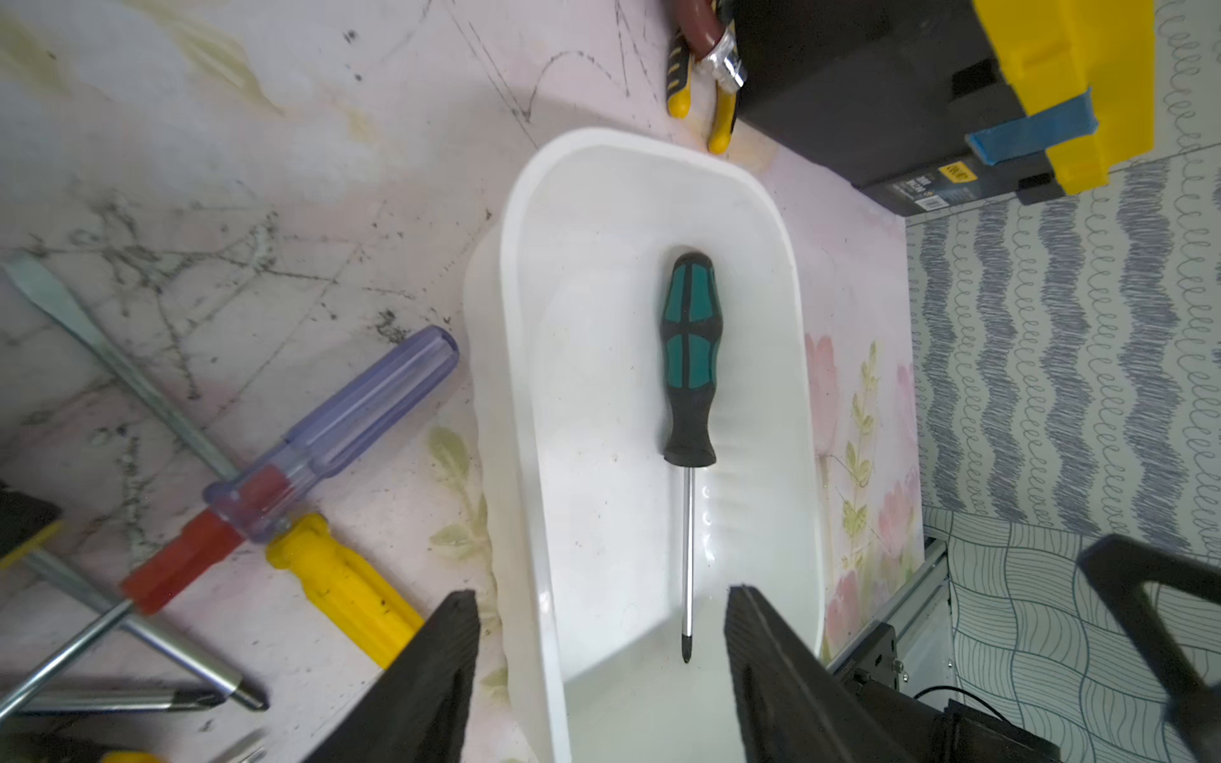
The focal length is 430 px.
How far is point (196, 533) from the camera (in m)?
0.11
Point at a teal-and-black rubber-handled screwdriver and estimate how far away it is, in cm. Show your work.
Position in the image: (693, 306)
Edge pixels: (691, 252), (691, 645)
Span in the image = 645 - 252 = 393 px
Actual span: about 20.4 cm
Depth = focal length * actual span / span in the image = 430 * 20.4 / 393 = 22.3 cm
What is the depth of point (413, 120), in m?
0.17
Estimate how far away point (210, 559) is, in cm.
11.4
